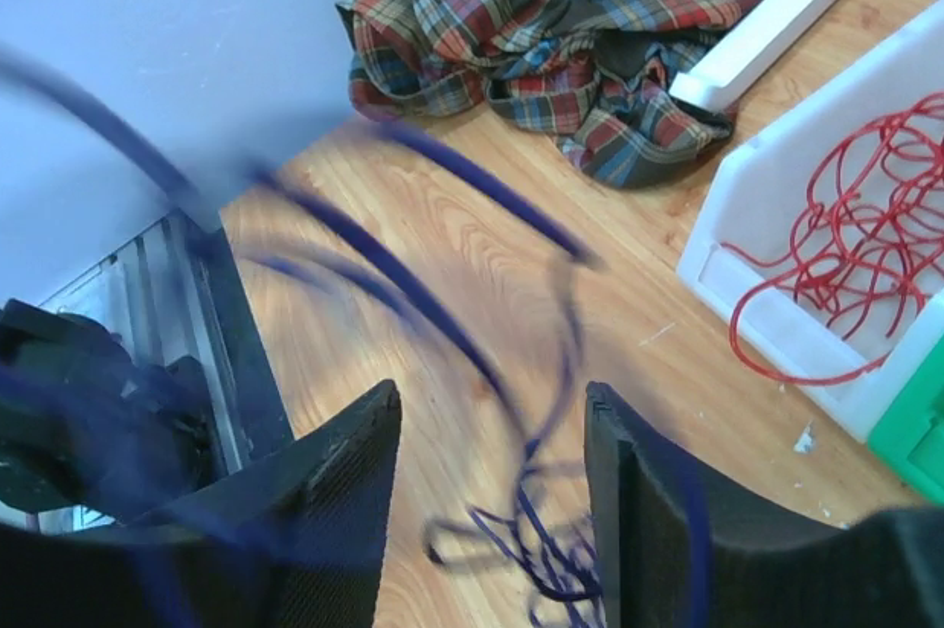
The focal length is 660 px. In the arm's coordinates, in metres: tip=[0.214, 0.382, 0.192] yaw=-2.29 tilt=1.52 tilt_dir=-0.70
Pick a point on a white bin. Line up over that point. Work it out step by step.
White bin: pixel (810, 134)
Where the gripper would land: (651, 595)
Error right in the image ≈ 0.111 m
Error up in the image ≈ 0.177 m
Image right, in the arm's axes = (cos(yaw), sin(yaw)) = (cos(-2.29), sin(-2.29)) = (-0.659, -0.752)
Image up, in the arm's axes = (-sin(yaw), cos(yaw)) = (0.752, -0.659)
Move = error right · image right + error up · image up = 0.111 · (-0.659, -0.752) + 0.177 · (0.752, -0.659) = (0.060, -0.200) m
Goal = tip + move = (0.214, 0.382) + (0.060, -0.200) = (0.274, 0.182) m
Length of the move = √(0.060² + (-0.200)²) = 0.209 m
Lined up already (within 0.02 m)? 0.209 ≥ 0.02, so no
